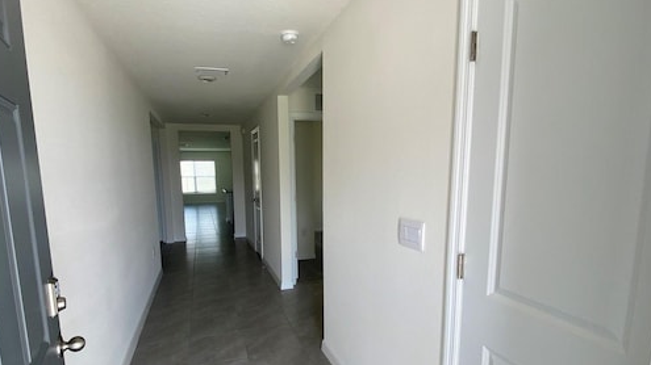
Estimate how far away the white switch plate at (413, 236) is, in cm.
152.3
